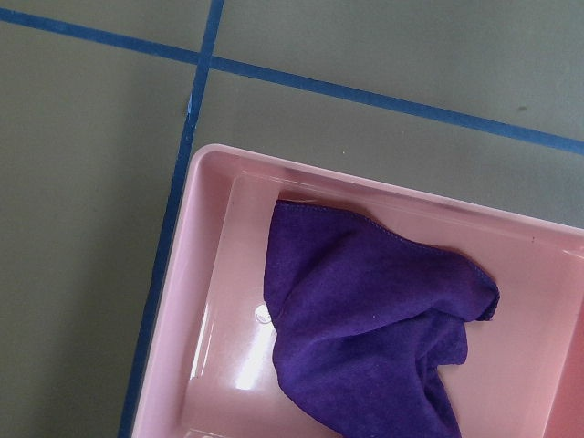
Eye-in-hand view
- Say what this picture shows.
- A crumpled purple cloth lies in a pink plastic bin on a grey surface marked with crossing lines of blue tape.
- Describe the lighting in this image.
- Dim, with a bright glare spot
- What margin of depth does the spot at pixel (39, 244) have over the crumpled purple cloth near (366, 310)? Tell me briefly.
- Roughly 0.050 m.
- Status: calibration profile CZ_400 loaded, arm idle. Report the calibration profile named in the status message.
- The loaded calibration profile is CZ_400.
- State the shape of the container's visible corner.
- The container's visible corner is rounded.
